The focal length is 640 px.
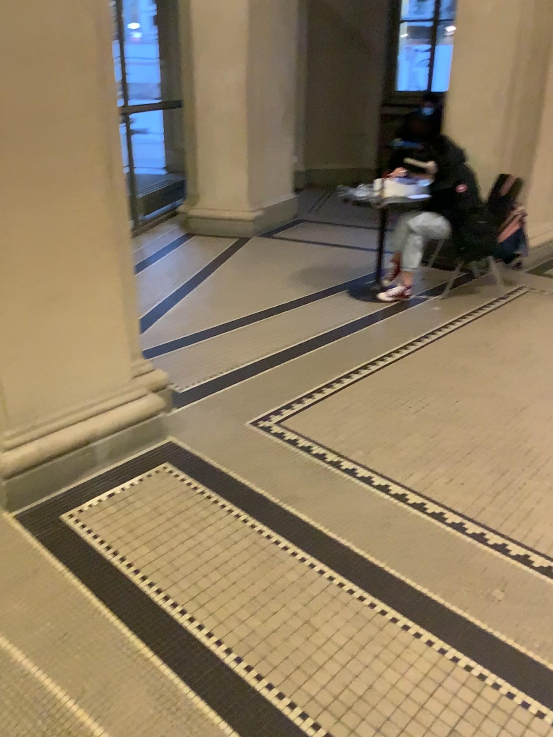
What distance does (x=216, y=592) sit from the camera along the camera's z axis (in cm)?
198

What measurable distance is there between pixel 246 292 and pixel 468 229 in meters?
1.61

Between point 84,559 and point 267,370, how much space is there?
1.59 metres

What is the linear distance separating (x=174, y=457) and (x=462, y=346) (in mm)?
1963

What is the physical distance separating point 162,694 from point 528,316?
3.50m

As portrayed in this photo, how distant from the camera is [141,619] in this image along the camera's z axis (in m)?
1.88

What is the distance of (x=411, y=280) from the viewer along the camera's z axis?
15.4 feet

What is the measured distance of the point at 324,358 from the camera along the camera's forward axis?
3.61 metres

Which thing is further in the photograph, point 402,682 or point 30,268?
point 30,268

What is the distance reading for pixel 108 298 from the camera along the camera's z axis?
248cm

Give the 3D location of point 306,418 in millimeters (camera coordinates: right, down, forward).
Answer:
(141, 234, 2982)

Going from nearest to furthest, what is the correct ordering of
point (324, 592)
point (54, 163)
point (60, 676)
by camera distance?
point (60, 676) < point (324, 592) < point (54, 163)

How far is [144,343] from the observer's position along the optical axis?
3.74m

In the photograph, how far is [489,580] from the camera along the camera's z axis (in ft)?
6.69

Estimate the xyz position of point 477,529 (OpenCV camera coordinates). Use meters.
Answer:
(0.71, 0.57, 2.27)

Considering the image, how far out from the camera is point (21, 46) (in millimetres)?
1946

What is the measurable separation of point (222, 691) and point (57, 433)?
1186 millimetres

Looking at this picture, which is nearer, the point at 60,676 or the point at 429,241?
the point at 60,676

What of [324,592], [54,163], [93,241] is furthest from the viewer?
[93,241]

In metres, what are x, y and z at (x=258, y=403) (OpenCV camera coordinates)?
(-0.09, 0.17, 3.11)

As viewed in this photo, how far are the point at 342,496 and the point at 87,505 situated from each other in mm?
955

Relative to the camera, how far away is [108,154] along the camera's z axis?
7.57 feet

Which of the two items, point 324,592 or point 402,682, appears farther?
point 324,592
